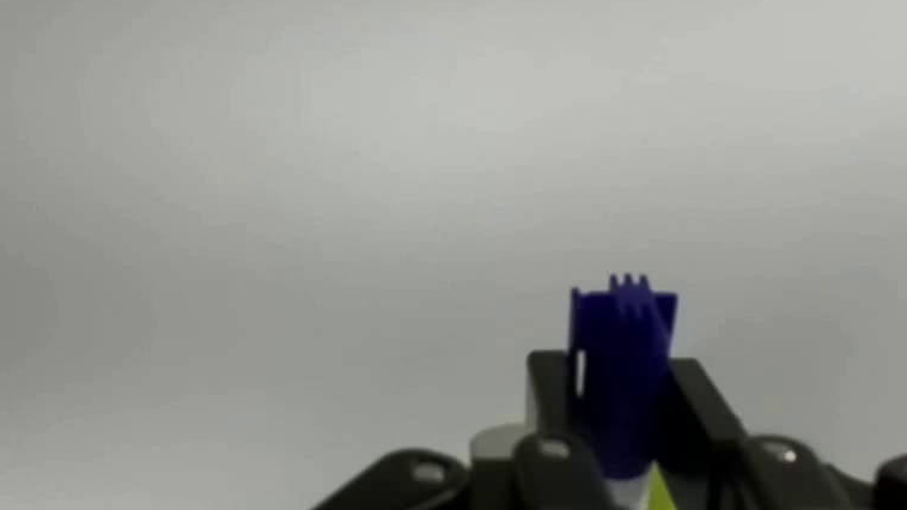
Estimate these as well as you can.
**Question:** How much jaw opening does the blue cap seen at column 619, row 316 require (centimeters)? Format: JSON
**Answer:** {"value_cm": 1.8}

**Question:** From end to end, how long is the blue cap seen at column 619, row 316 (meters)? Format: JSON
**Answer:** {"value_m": 0.038}

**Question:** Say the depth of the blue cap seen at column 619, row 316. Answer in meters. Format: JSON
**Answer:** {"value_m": 0.157}

